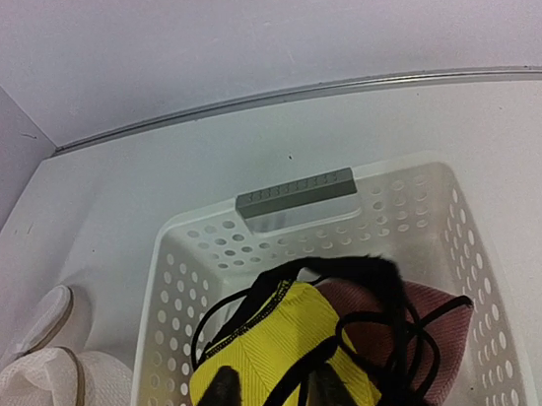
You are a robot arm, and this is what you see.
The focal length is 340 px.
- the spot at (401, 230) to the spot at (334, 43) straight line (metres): 0.272
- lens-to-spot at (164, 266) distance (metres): 0.228
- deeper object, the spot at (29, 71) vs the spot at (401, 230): spot at (29, 71)
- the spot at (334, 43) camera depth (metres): 0.393
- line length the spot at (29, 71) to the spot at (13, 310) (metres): 0.455
